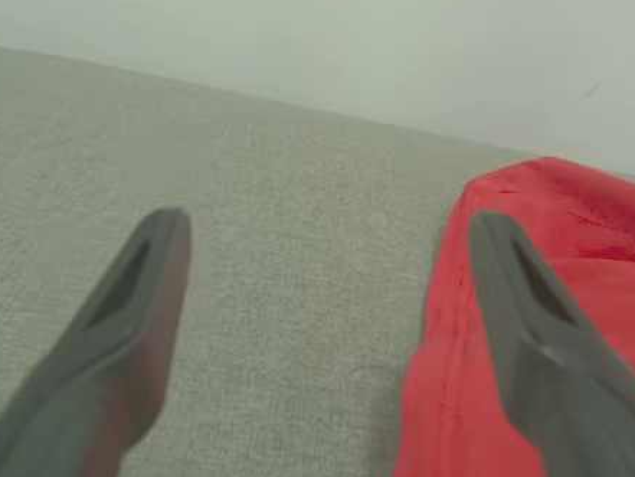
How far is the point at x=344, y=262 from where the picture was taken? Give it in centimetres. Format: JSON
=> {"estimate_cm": 30.6}
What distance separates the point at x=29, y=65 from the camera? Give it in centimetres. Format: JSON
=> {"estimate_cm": 44.0}
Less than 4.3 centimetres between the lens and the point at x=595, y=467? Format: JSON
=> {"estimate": false}
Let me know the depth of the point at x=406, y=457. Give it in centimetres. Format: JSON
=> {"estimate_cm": 21.6}
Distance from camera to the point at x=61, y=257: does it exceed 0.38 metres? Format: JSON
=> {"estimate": false}
